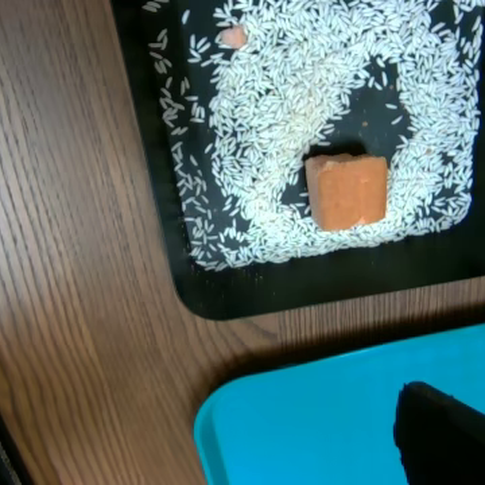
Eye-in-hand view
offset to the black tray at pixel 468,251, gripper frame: 6.6 inches to the right / 1.8 inches down / 6.4 inches forward
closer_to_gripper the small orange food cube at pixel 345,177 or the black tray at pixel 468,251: small orange food cube
